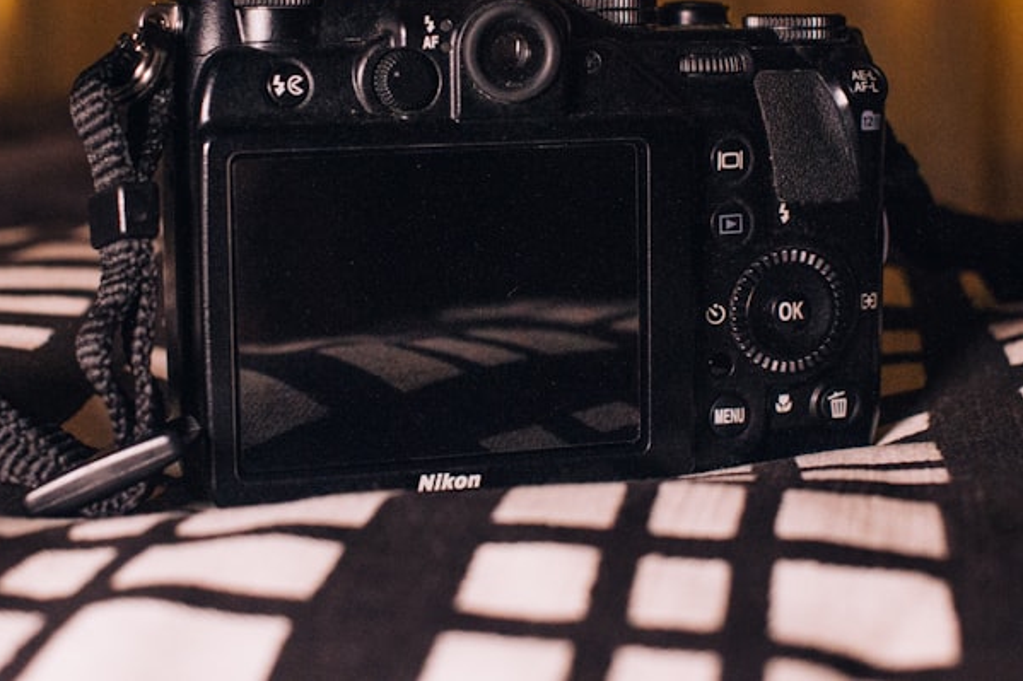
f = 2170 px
Q: The camera lcd screen width?
A: It's about 2.5 inches across.
